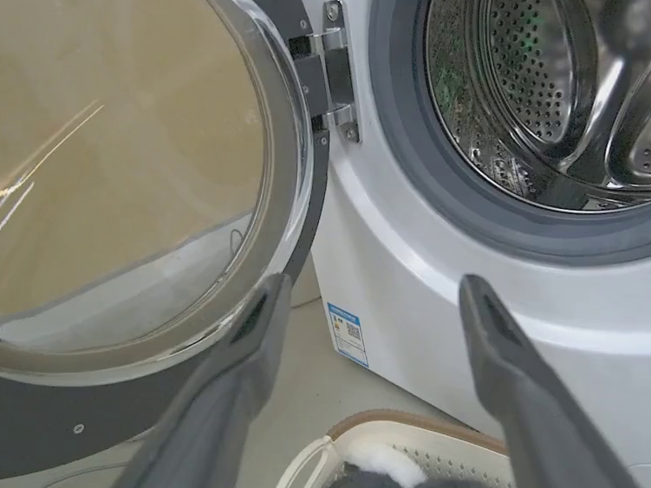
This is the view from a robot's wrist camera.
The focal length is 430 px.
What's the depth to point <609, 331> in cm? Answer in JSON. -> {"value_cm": 35.4}
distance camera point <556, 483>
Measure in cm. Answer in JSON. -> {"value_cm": 5.6}
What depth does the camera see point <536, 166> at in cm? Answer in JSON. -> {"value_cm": 70.5}
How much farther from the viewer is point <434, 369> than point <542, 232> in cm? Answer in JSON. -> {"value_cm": 16.8}
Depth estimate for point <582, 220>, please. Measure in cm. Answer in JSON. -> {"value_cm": 35.4}
